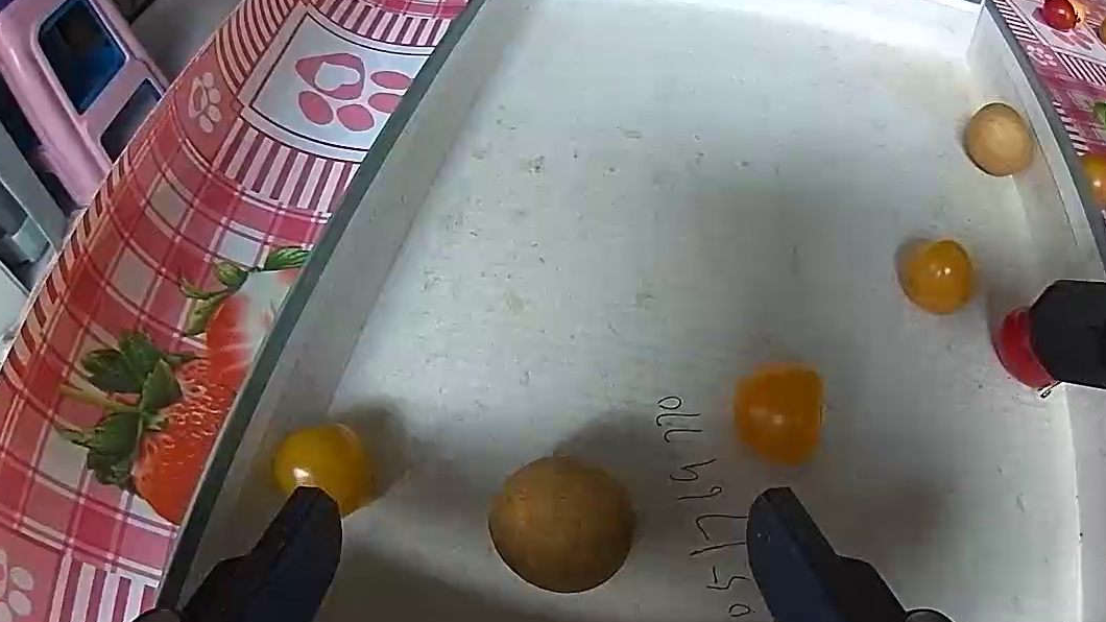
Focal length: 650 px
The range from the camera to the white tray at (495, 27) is 23 centimetres.
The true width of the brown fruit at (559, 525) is 3 centimetres.
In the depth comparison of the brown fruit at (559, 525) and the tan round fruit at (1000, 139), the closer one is the brown fruit.
